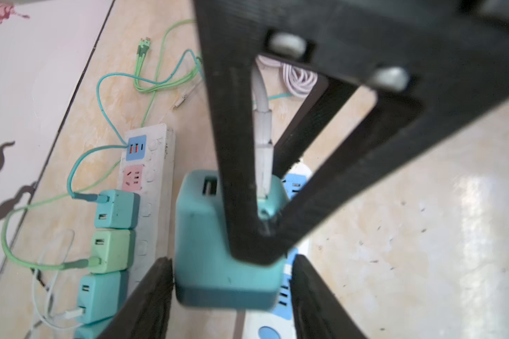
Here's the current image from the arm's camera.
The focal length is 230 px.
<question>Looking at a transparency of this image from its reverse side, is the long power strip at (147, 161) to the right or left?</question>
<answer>right</answer>
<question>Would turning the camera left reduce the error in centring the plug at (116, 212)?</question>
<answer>yes</answer>
